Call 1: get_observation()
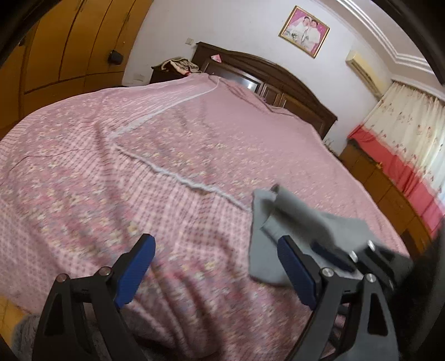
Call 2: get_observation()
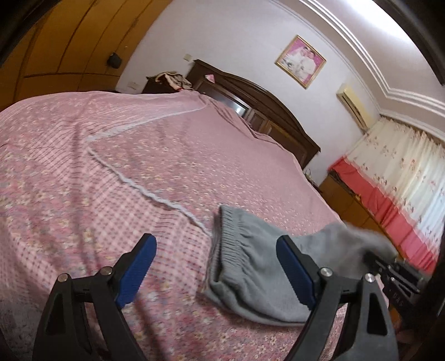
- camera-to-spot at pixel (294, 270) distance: 0.08 m
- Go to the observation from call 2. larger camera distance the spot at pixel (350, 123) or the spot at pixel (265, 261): The spot at pixel (350, 123)
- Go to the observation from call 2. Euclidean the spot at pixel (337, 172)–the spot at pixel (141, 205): 3.30 m
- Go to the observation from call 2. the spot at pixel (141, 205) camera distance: 0.21 m
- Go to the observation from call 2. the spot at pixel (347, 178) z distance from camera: 2.36 m
